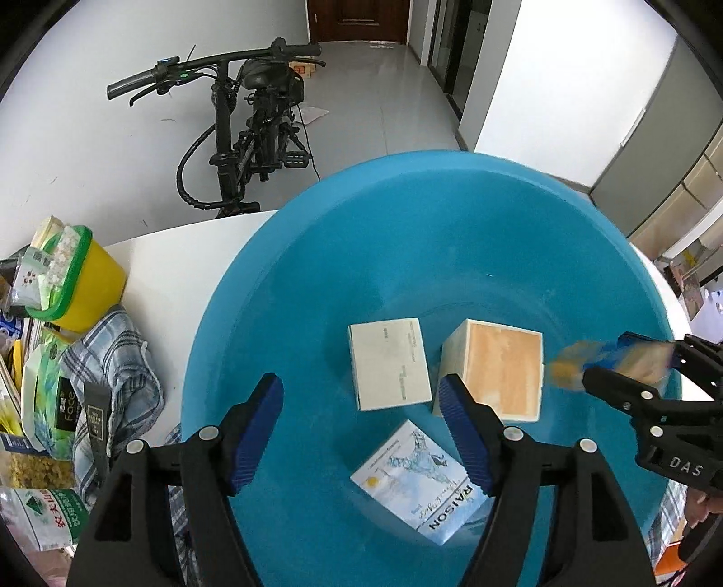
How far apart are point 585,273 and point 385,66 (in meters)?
2.84

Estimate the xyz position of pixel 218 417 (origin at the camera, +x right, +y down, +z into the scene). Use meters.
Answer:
(-0.063, 0.050, 0.104)

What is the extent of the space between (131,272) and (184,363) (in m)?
0.15

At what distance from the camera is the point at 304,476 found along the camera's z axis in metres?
0.14

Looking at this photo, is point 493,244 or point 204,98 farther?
point 204,98

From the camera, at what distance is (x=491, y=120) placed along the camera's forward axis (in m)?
1.04

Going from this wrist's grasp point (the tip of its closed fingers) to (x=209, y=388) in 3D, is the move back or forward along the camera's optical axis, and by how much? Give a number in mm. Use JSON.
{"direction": "back", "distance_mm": 25}

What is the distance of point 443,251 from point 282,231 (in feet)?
0.43

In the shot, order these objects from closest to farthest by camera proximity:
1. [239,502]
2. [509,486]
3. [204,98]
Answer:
[509,486]
[239,502]
[204,98]

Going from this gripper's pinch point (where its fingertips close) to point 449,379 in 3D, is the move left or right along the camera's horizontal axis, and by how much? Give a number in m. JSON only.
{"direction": "right", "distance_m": 0.036}

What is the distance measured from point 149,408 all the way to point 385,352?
0.21 m

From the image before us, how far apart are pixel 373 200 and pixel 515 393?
0.14m

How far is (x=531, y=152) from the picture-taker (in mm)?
1175

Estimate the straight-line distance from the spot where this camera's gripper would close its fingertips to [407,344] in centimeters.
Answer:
4.2

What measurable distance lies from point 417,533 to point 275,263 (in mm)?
195

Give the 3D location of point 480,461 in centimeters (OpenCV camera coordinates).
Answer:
(3.6, 4.7, 6.9)

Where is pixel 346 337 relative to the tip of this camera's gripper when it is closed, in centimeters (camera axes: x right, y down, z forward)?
(-1.0, -1.1, 7.1)

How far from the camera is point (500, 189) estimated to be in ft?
0.56

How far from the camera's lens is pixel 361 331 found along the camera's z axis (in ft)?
0.53

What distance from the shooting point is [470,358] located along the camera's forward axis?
0.15m

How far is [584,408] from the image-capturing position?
0.588 ft

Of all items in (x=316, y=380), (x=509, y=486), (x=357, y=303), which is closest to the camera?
(x=509, y=486)

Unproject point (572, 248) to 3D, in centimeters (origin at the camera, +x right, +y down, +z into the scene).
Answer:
(17.4, -4.7, 17.6)

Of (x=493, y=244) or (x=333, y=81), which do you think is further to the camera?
(x=333, y=81)

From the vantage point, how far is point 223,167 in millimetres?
557

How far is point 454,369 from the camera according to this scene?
0.540ft

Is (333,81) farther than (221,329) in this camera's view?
Yes
